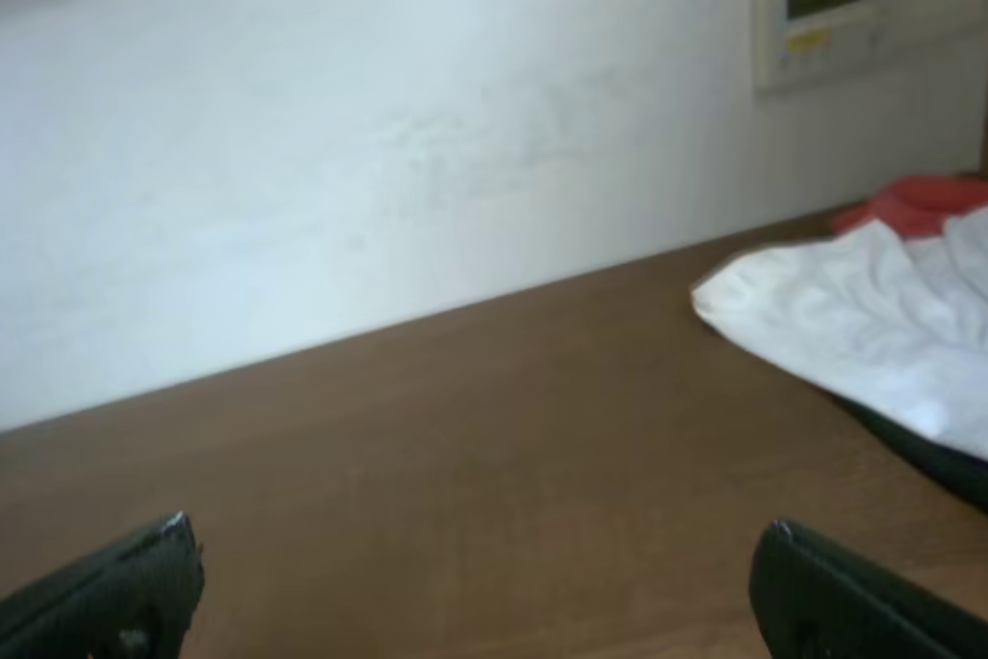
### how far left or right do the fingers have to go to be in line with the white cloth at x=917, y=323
Just about 29.1 cm right.

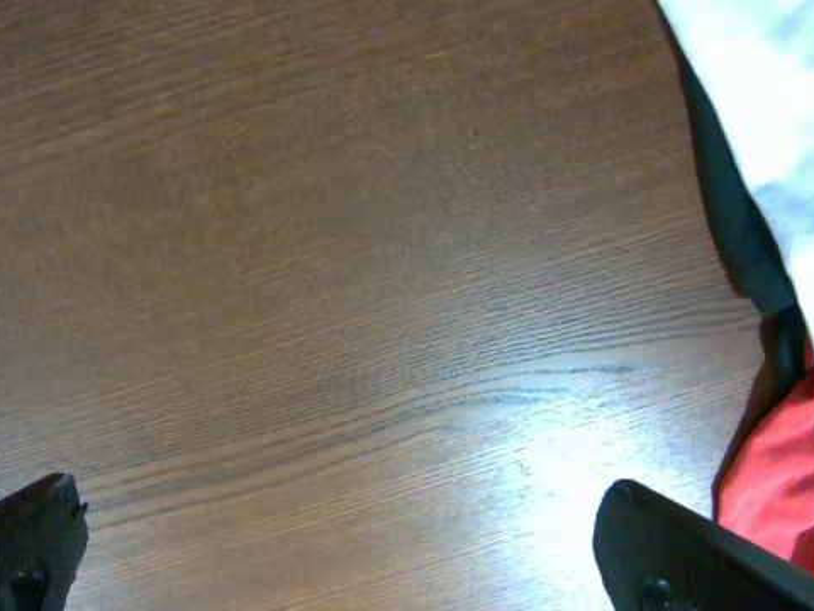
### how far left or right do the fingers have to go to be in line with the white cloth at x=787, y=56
Just about 18.2 cm right.

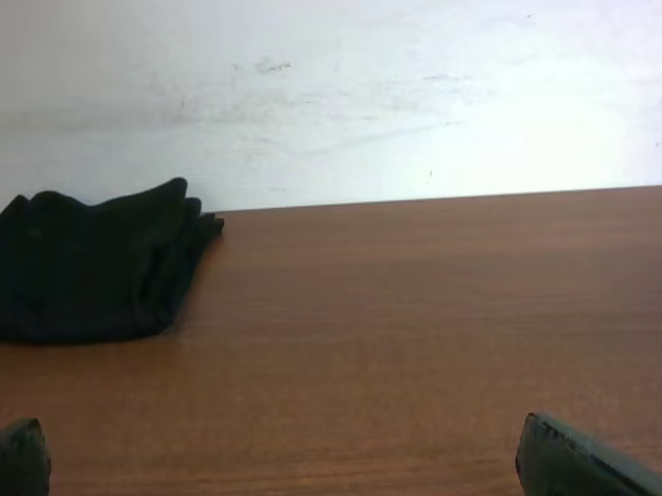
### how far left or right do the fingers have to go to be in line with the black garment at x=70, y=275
Just about 20.5 cm left.

